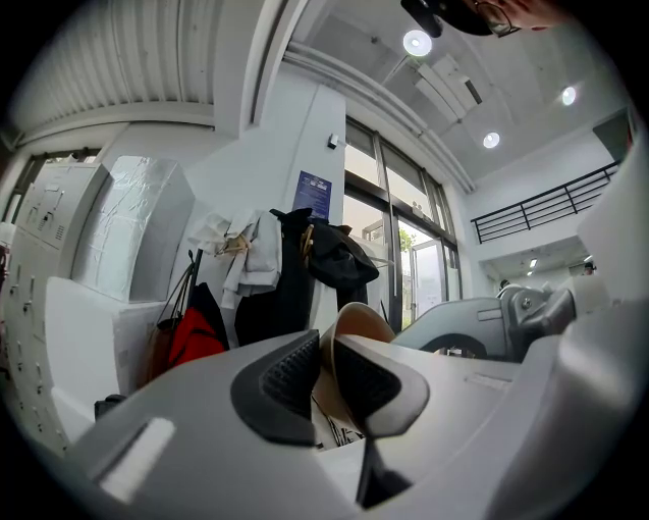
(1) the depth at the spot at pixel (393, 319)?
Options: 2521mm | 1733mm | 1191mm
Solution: 1733mm
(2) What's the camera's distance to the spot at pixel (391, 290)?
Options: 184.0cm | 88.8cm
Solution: 184.0cm
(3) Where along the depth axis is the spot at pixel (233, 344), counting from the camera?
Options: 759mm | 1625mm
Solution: 759mm
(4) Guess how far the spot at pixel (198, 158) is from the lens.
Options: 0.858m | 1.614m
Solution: 0.858m
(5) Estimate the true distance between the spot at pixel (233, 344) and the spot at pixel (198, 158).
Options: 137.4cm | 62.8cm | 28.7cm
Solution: 137.4cm
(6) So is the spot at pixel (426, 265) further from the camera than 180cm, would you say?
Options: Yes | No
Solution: Yes
